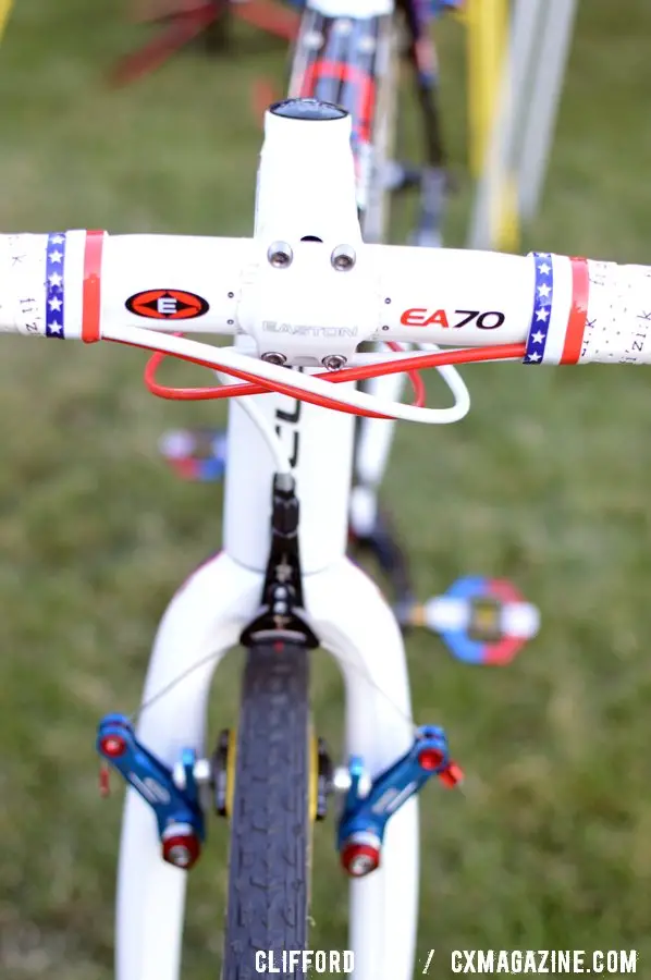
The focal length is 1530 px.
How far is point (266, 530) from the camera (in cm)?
70.6
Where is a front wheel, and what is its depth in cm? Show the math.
Position in the image: (271, 813)
Endpoints: (261, 970), (281, 644)
Apparent span = √((281 - 261)² + (970 - 644)²) = 327 px
Actual span ≈ 13.8 cm
Distance from the camera = focal length × actual span / apparent span = 1530 × 13.8 / 327 = 64.6 cm
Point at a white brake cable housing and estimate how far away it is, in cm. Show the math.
Position in the image: (293, 379)
Endpoints: (107, 333), (463, 415)
Apparent span = √((463 - 107)² + (415 - 333)²) = 365 px
Actual span ≈ 13.7 cm
Distance from the camera = focal length × actual span / apparent span = 1530 × 13.7 / 365 = 57.4 cm
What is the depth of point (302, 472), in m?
0.685
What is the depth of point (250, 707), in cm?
68.0
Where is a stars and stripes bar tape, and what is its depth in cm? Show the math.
Position in the image: (557, 309)
Endpoints: (552, 363), (563, 256)
Apparent span = √((563 - 552)² + (363 - 256)²) = 108 px
Actual span ≈ 4.0 cm
Distance from the camera = focal length × actual span / apparent span = 1530 × 4.0 / 108 = 56.7 cm
